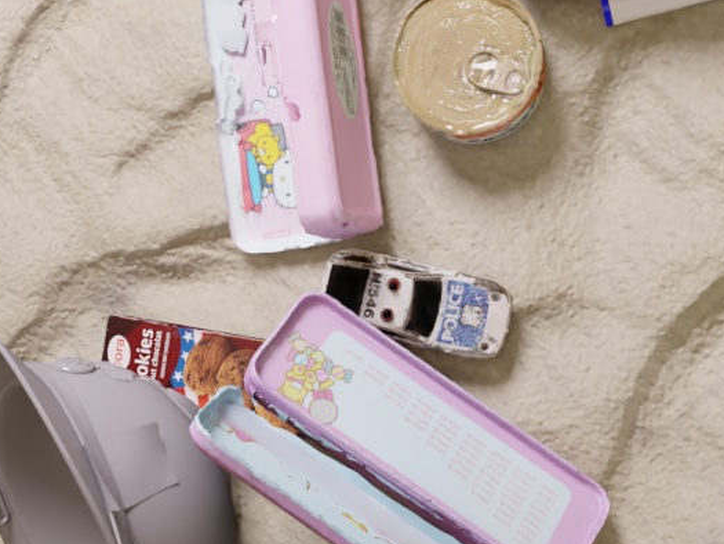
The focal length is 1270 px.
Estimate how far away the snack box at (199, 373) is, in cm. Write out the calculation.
Endpoints: (108, 319), (296, 431)
Actual size ≈ 12.9 cm
Apparent size = √((296 - 108)² + (431 - 319)²) = 219 px
Distance = focal length · actual size / apparent size = 1270 · 12.9 / 219 = 74.8 cm
